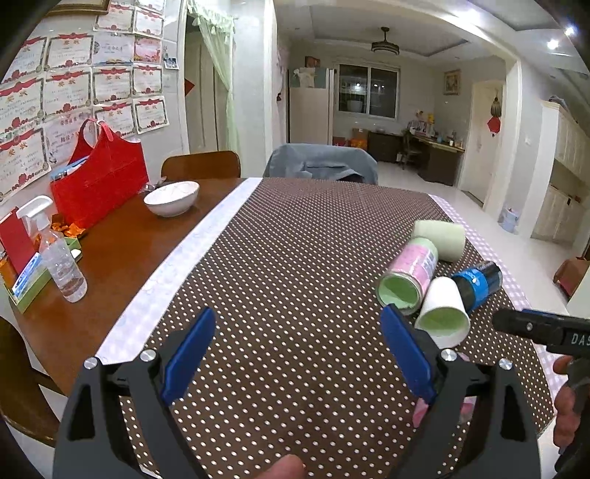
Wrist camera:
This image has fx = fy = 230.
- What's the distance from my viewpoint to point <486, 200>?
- around 247.7 centimetres
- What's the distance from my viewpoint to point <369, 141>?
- around 423.5 centimetres
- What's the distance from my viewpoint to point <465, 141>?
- around 285.0 centimetres
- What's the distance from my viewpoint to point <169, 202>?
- around 51.1 centimetres
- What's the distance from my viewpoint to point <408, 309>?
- around 28.6 centimetres
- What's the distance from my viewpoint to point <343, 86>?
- around 399.8 centimetres
